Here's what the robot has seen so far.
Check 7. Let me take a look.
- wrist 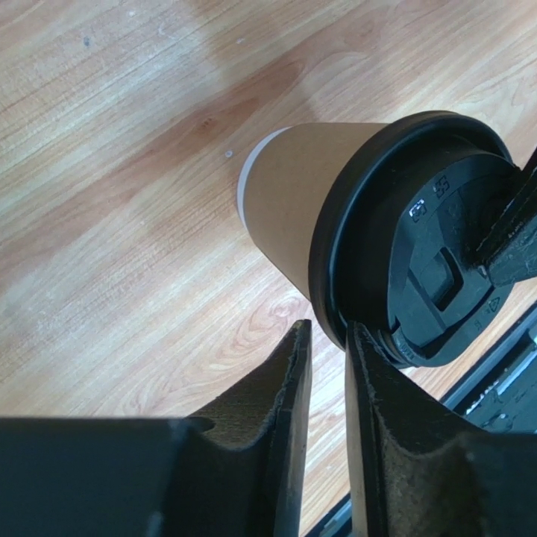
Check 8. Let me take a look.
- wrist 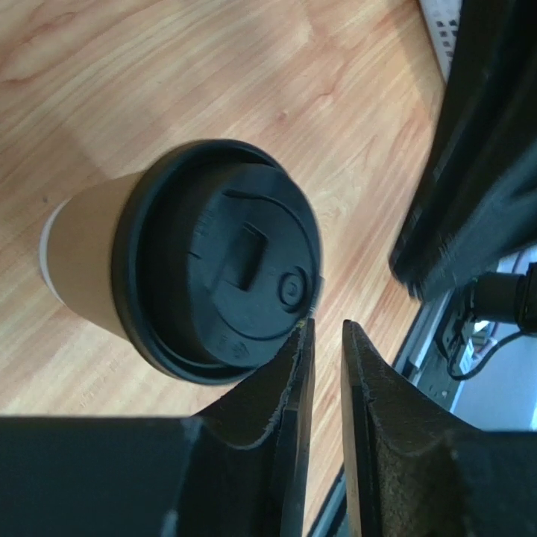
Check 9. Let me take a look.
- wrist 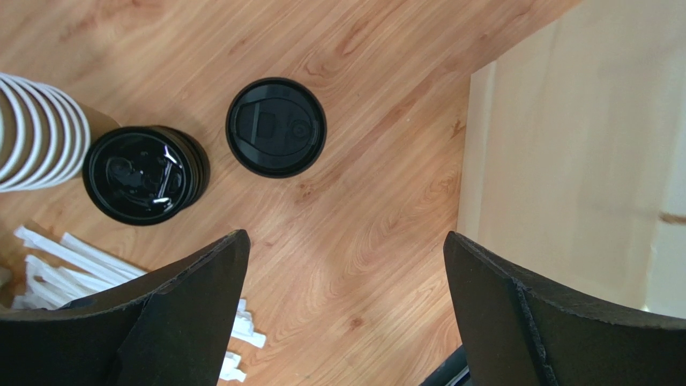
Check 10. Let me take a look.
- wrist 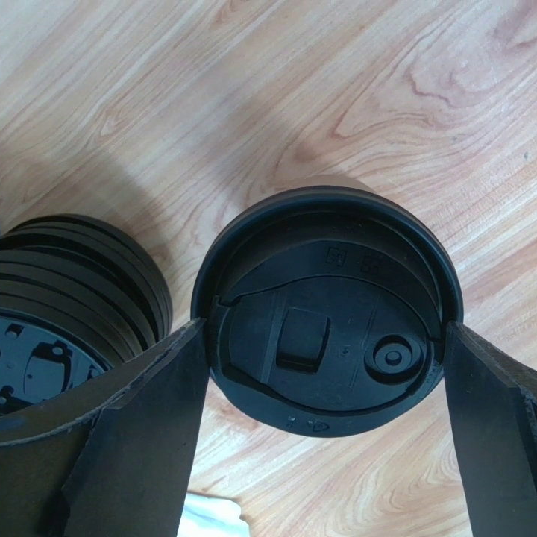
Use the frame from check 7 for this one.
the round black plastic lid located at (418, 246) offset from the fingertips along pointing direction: 1.5 cm.
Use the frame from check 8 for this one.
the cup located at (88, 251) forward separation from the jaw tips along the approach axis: 3.2 cm.
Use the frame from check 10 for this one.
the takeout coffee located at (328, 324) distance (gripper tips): 0.5 cm.
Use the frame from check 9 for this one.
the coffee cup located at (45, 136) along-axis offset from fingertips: 11.3 cm.
